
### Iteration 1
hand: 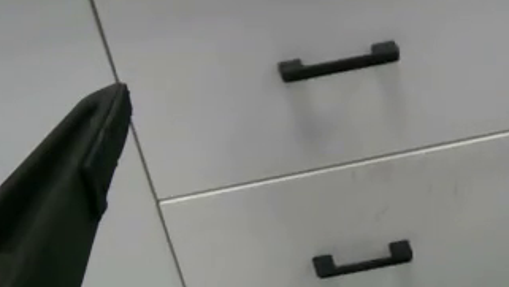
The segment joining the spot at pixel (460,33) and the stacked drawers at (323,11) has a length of 12.4cm.
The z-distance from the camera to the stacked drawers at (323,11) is 41.4cm.

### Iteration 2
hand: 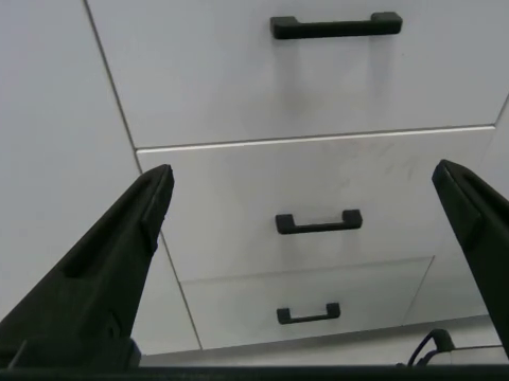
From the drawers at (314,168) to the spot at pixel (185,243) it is 18.0cm.

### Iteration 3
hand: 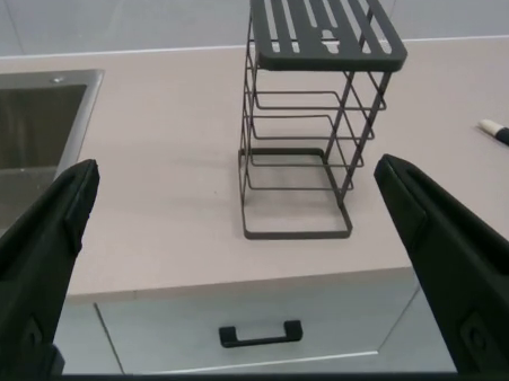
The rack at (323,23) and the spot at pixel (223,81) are 37.7cm apart.

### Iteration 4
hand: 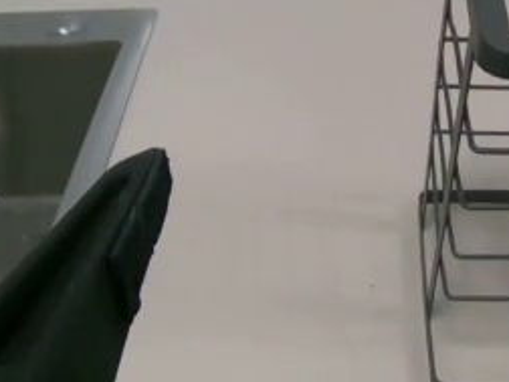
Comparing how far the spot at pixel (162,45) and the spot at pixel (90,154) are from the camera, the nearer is the spot at pixel (90,154).
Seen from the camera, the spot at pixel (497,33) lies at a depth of 21.2cm.

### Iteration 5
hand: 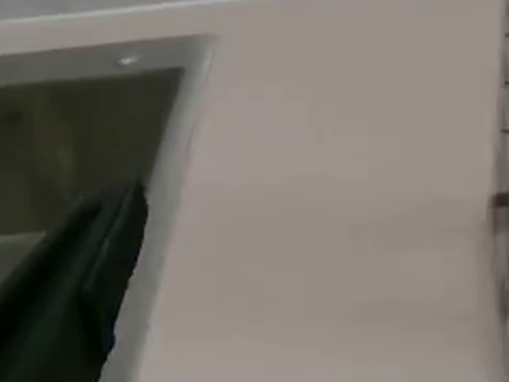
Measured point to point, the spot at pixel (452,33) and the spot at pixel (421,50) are 4.0cm apart.
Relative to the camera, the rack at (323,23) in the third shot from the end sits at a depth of 30.5cm.
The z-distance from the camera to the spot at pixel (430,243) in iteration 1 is 54.1cm.
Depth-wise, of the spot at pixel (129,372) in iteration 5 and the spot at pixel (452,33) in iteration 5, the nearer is the spot at pixel (129,372) in iteration 5.
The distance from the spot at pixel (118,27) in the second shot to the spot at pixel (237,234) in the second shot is 24.6cm.
